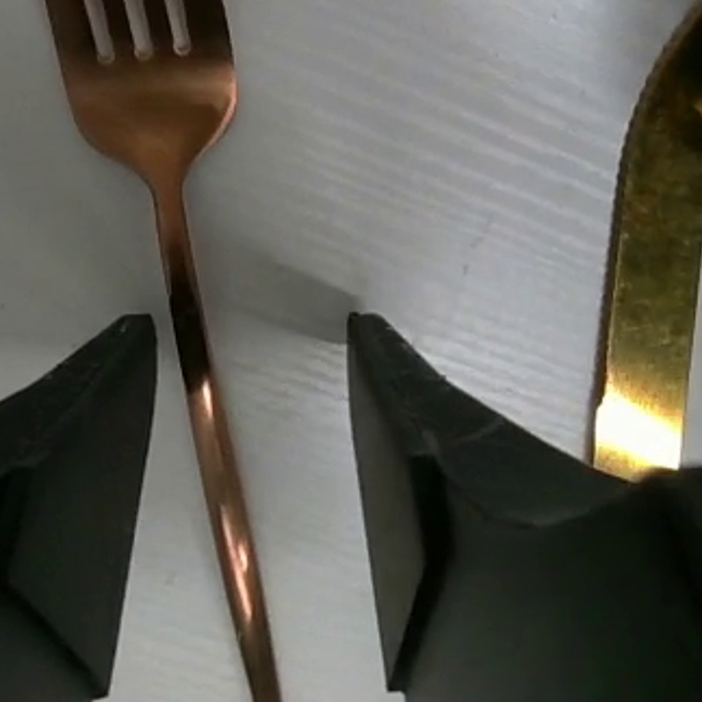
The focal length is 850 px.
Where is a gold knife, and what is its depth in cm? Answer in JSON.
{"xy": [666, 161], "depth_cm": 14.2}
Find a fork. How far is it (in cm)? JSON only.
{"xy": [150, 107], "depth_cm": 13.3}
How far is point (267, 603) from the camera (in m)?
0.176
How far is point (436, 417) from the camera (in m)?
0.094
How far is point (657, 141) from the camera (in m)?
0.141
